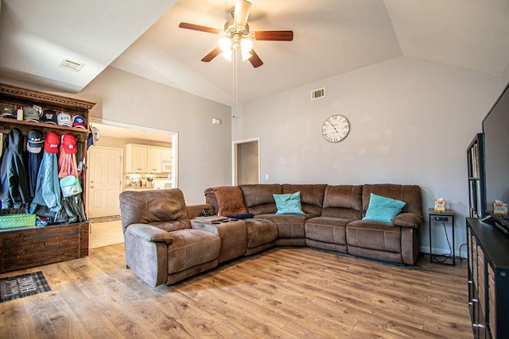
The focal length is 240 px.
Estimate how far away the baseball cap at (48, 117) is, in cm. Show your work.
Opposite edges: (39, 118), (57, 118)
Physical size ≈ 24.3 cm
Size in the image = 57 - 39 = 18 px
Distance from the camera = focal length * physical size / size in the image = 240 * 24.3 / 18 = 324.0 cm
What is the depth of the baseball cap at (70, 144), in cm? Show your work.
Opposite edges: (69, 133), (69, 153)
Physical size ≈ 28.7 cm
Size in the image = 153 - 133 = 20 px
Distance from the camera = focal length * physical size / size in the image = 240 * 28.7 / 20 = 344.4 cm
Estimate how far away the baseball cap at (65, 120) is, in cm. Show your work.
Opposite edges: (57, 120), (72, 120)
Physical size ≈ 21.6 cm
Size in the image = 72 - 57 = 15 px
Distance from the camera = focal length * physical size / size in the image = 240 * 21.6 / 15 = 345.6 cm
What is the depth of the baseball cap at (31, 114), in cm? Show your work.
Opposite edges: (23, 114), (38, 114)
Physical size ≈ 20.5 cm
Size in the image = 38 - 23 = 15 px
Distance from the camera = focal length * physical size / size in the image = 240 * 20.5 / 15 = 328.0 cm
